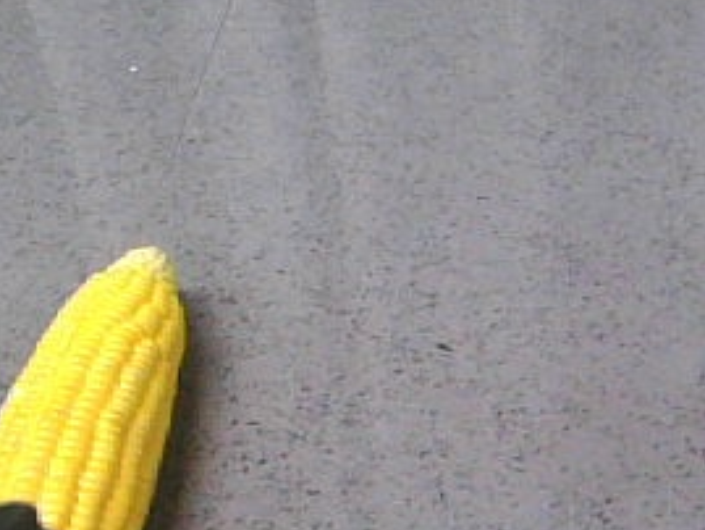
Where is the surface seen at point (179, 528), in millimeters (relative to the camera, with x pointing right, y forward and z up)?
(-51, 395, -79)

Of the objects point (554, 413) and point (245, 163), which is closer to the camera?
point (554, 413)

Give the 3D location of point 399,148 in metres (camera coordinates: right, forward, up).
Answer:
(0.021, 0.564, 0.051)

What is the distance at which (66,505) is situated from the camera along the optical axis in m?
0.347

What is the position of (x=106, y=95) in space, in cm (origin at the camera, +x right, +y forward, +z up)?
(-11.7, 62.6, 8.1)

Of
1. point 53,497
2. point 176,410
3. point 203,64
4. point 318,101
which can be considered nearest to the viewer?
point 53,497

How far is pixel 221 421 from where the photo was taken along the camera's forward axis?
16.96 inches

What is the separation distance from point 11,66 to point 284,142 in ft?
0.548

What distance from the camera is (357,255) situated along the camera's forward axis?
1.644 ft

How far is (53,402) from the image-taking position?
0.376 m

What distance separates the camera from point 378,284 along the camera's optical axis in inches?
19.06

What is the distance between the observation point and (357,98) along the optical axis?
0.603 meters

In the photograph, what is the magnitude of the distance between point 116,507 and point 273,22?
0.372m

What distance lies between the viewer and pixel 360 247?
19.85 inches

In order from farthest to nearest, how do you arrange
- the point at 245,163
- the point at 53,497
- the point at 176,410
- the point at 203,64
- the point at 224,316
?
the point at 203,64 → the point at 245,163 → the point at 224,316 → the point at 176,410 → the point at 53,497

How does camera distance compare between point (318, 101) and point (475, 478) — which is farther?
point (318, 101)

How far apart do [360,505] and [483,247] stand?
0.453 feet

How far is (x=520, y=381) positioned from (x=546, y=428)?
24 mm

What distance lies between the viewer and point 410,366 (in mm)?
445

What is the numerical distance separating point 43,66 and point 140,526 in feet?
1.133

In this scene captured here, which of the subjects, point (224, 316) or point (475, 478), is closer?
point (475, 478)

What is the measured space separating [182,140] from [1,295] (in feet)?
0.397

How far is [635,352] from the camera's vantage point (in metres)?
0.438
